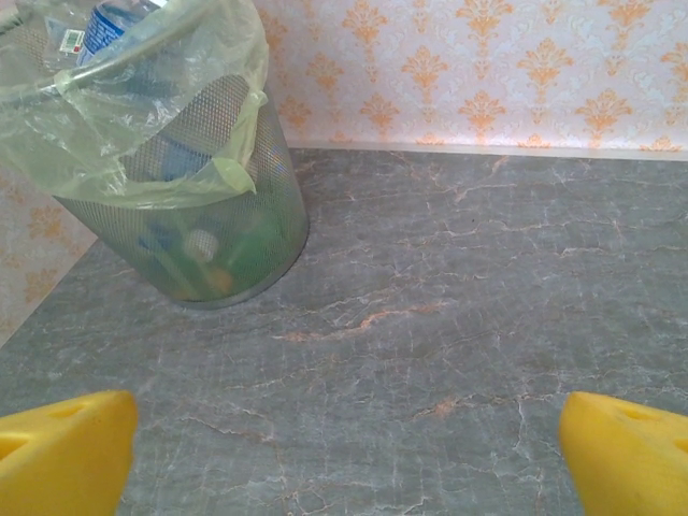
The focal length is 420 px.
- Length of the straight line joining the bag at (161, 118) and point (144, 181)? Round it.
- My estimate is 0.05 m.
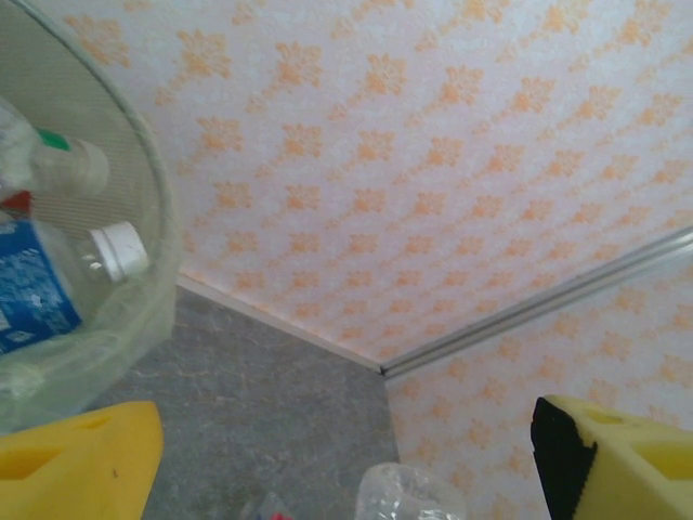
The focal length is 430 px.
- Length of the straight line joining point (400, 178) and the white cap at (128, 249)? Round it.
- My estimate is 0.42 m.
